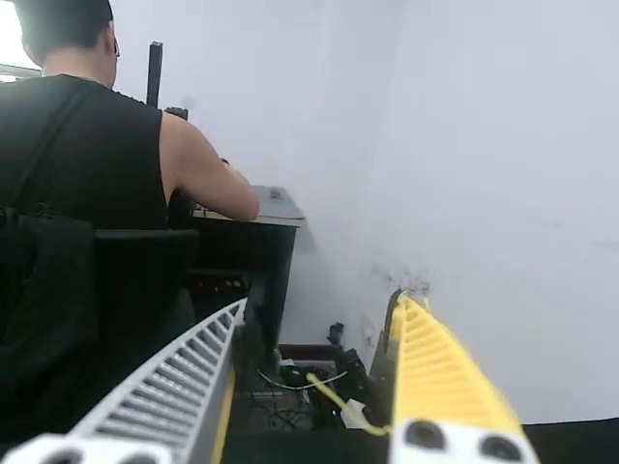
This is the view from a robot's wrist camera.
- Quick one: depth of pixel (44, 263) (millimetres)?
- 591 mm
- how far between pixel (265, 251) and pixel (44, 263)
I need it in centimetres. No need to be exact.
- 117 cm
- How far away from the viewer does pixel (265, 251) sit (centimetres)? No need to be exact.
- 174 cm
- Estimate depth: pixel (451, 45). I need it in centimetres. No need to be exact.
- 127 cm
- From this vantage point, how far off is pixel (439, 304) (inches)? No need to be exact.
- 48 in
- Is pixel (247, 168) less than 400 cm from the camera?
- yes
